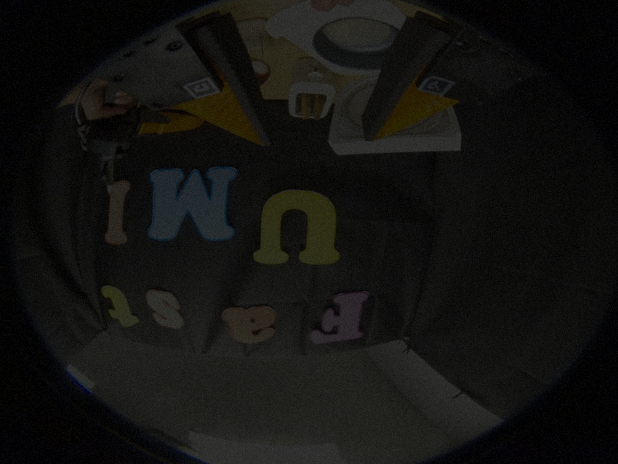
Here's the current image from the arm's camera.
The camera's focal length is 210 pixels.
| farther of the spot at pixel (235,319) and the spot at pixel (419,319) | the spot at pixel (419,319) |
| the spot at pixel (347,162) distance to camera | 0.781 m |
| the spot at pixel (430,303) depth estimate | 0.912 m |
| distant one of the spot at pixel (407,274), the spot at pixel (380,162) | the spot at pixel (407,274) |
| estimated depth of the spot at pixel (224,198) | 0.710 m |
